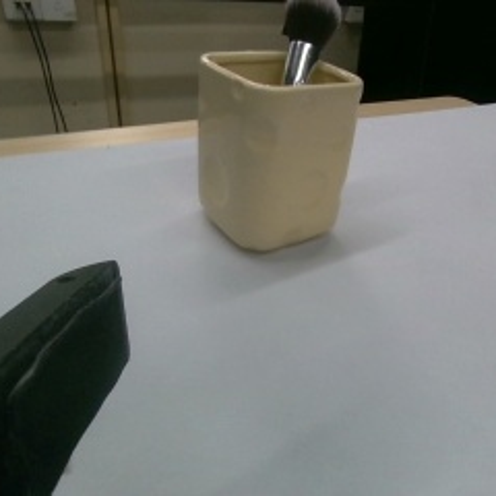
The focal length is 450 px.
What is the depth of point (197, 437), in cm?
18.6
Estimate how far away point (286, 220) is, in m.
0.283
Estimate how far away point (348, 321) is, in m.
0.253
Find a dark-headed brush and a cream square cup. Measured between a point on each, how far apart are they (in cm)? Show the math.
Dark-headed brush: pixel (308, 32), depth ≈ 28.3 cm
Cream square cup: pixel (280, 147), depth ≈ 24.9 cm
Offset across the image ≈ 8.3 cm
Depth offset = 28.3 - 24.9 = 3.4 cm
Straight-line distance = √(offset across the image² + depth offset²) = √(8.3² + 3.4²) = 9.0 cm
